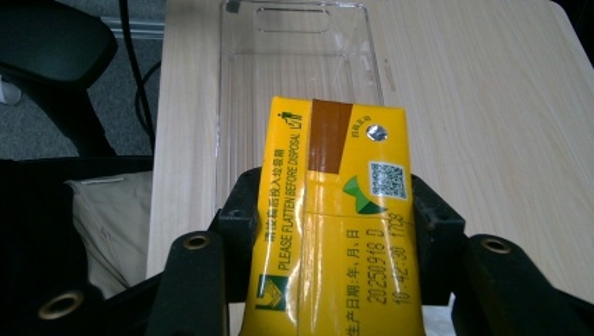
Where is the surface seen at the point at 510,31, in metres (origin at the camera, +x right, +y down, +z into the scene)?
(0.323, -0.206, 0.456)

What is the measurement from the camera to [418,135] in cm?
37.3

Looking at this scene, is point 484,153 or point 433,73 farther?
point 433,73

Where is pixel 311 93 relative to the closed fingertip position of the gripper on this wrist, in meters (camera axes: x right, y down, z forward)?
(0.010, -0.100, 0.267)

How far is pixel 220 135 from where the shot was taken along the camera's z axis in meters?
0.34

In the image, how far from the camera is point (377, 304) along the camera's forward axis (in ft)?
0.23

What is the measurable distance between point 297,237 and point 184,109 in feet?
1.04

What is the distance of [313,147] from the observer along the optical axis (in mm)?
84

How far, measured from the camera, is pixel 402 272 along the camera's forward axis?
0.236 ft

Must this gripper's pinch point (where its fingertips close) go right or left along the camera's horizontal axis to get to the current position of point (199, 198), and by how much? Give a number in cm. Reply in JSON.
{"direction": "left", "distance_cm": 11.0}

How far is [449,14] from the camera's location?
45.5 cm

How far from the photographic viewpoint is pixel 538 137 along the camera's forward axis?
390mm

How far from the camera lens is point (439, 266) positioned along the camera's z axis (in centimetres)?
7.3

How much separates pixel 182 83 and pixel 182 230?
0.18m

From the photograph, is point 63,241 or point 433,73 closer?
point 63,241

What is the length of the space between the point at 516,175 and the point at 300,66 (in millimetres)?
298

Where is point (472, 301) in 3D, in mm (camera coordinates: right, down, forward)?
(38, 29, 65)

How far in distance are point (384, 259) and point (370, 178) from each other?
21 mm

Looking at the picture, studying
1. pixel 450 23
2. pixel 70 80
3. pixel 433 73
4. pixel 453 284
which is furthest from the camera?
pixel 450 23

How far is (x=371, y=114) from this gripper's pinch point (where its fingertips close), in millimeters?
35

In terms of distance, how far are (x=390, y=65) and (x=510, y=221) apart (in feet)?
0.79

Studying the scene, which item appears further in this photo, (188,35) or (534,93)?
(534,93)

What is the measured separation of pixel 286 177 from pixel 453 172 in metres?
0.34

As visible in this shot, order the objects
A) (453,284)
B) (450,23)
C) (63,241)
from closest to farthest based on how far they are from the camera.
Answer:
1. (453,284)
2. (63,241)
3. (450,23)

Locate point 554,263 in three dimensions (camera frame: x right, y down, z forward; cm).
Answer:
(28.3, 10.6, 33.2)

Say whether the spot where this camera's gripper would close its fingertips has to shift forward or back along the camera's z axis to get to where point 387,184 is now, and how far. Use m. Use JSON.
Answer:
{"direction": "back", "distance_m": 0.032}

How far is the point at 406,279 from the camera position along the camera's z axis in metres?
0.07
